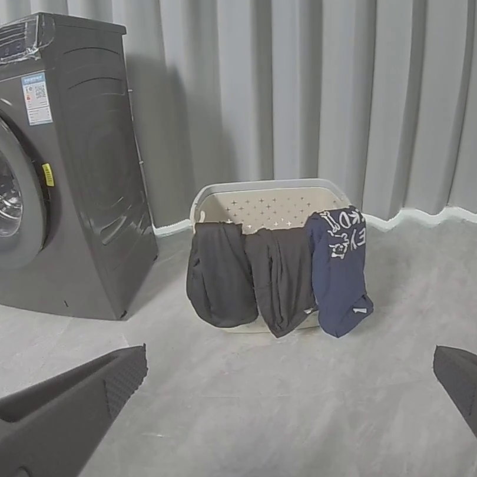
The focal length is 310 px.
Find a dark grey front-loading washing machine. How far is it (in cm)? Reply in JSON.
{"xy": [30, 162], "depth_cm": 56.9}
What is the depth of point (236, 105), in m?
1.135
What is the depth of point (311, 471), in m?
0.463
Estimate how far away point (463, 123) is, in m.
1.196
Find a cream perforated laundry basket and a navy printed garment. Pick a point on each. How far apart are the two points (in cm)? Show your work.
Cream perforated laundry basket: at (262, 195), depth ≈ 89.2 cm
Navy printed garment: at (339, 268), depth ≈ 64.1 cm
Offset across the image ≈ 23.9 cm
Depth offset = 89.2 - 64.1 = 25.1 cm
Distance = √(offset across the image² + depth offset²) = √(23.9² + 25.1²) = 34.7 cm
